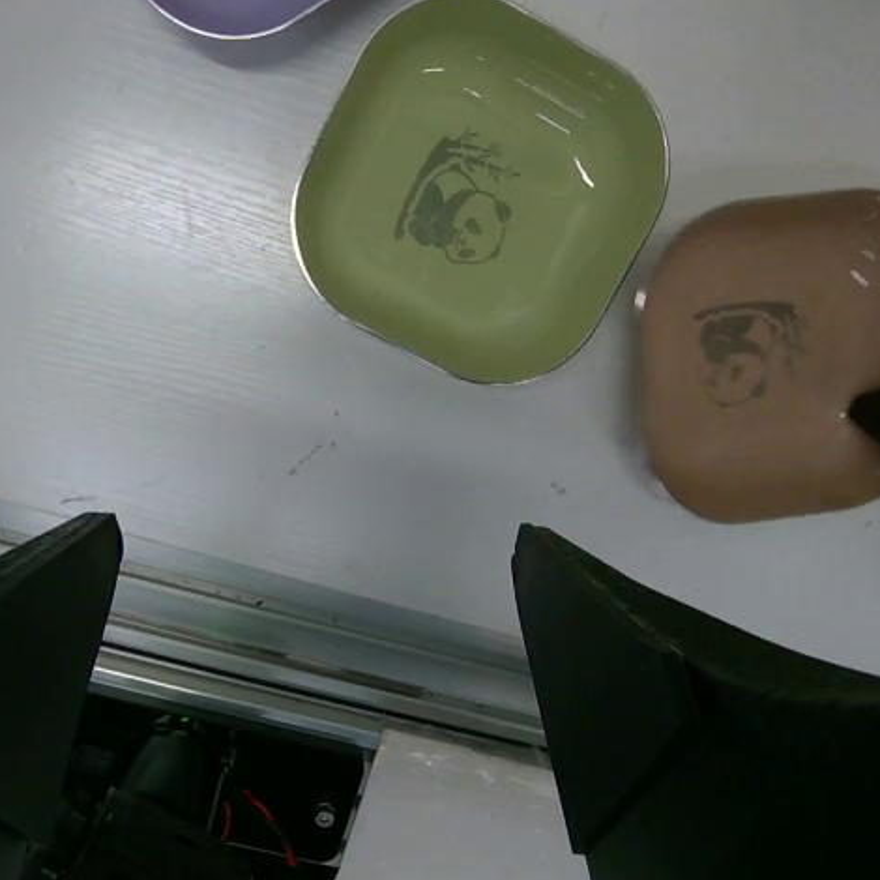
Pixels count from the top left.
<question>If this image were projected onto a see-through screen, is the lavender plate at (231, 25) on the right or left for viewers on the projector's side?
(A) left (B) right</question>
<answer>(A)</answer>
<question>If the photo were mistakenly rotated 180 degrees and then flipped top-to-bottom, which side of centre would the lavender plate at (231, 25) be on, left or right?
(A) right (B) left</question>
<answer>(A)</answer>
